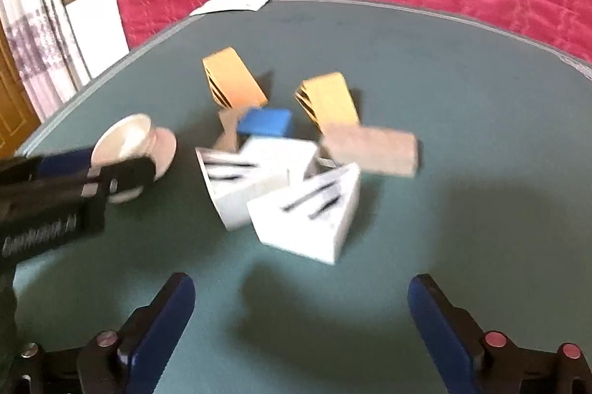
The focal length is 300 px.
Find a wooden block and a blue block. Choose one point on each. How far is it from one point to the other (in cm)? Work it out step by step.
Wooden block: at (385, 151), depth: about 17.7 cm
Blue block: at (270, 122), depth: about 18.1 cm
Difference across the image: about 7.2 cm
Depth difference = 18.1 - 17.7 = 0.4 cm
Total distance = sqrt(difference across the image^2 + depth difference^2) = sqrt(7.2^2 + 0.4^2) = 7.2 cm
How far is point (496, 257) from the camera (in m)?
0.139
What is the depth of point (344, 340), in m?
0.123
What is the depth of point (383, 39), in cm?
32.1
